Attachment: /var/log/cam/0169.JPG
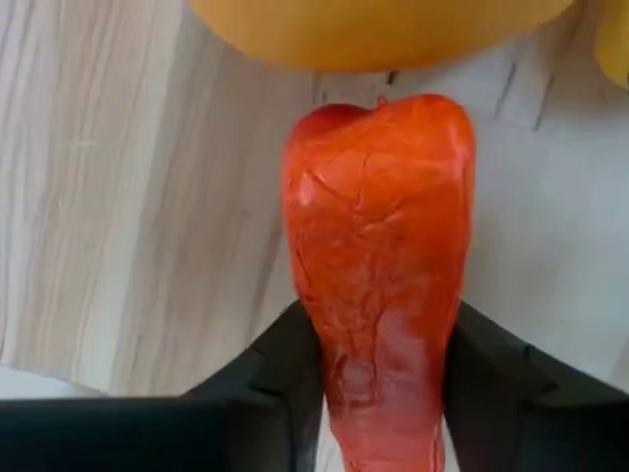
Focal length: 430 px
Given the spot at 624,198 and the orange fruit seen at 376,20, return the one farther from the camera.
the spot at 624,198

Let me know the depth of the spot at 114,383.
12 centimeters

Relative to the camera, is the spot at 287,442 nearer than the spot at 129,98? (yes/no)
yes

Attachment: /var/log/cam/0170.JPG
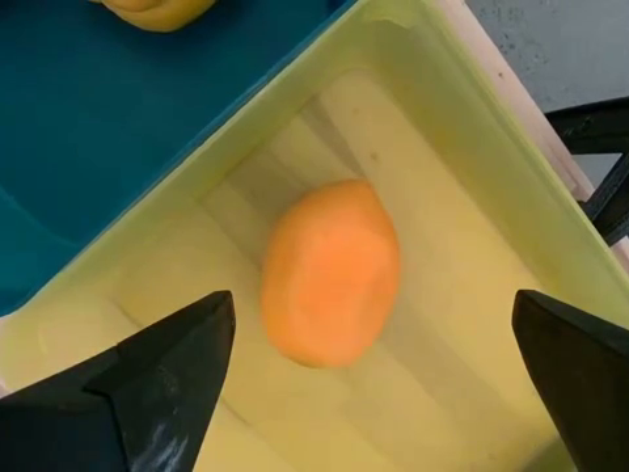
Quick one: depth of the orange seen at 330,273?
15 centimeters

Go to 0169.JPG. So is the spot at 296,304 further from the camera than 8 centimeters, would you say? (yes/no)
yes

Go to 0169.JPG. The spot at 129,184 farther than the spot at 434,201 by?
4 centimeters

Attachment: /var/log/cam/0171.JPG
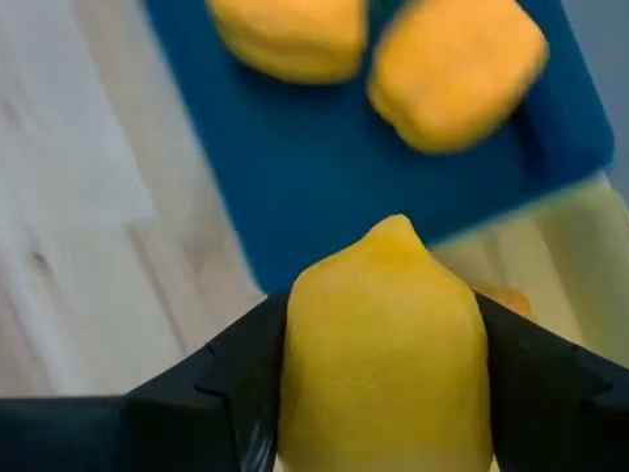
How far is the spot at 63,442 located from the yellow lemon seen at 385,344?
5 centimeters

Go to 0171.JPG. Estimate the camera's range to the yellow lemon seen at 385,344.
8 centimeters

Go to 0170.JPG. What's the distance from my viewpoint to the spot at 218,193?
20 centimeters

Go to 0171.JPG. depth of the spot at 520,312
21 centimeters

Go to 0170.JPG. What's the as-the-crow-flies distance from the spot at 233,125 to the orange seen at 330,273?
6 centimeters

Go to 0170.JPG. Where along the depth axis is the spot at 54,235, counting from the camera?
20 centimeters

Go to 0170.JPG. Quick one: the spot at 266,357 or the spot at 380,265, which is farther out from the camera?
the spot at 266,357

